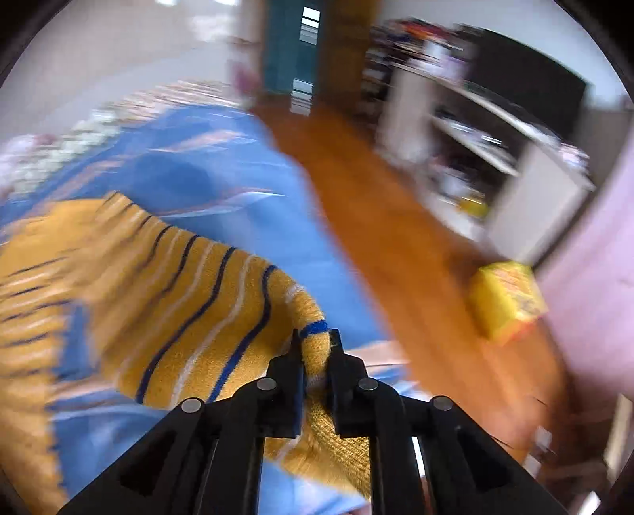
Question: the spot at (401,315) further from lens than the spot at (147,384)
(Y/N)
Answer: Y

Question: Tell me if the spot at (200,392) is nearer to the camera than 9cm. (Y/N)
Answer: N

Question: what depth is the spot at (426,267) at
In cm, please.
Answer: The camera is 85.2cm from the spot at (426,267).

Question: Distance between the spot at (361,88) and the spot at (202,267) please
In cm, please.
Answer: About 234.3cm, straight-line.

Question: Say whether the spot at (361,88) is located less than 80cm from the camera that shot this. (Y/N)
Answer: N

